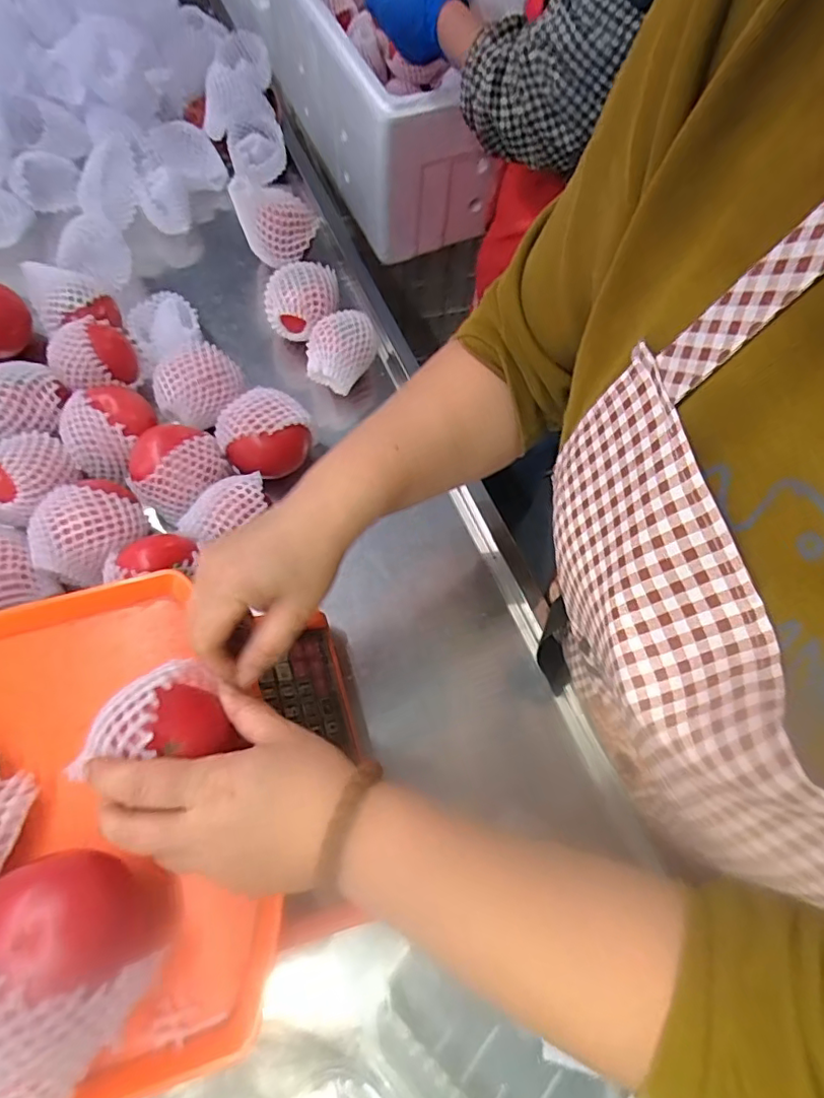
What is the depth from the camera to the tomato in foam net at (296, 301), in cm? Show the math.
Edge pixels: (301, 260), (301, 342)
Physical span across the line of sight ≈ 9.3 cm
Apparent span = 342 − 260 = 82 px
Focal length ≈ 580 px
Depth = focal length × physical span ÷ apparent span = 580 × 9.3 ÷ 82 = 65.8 cm
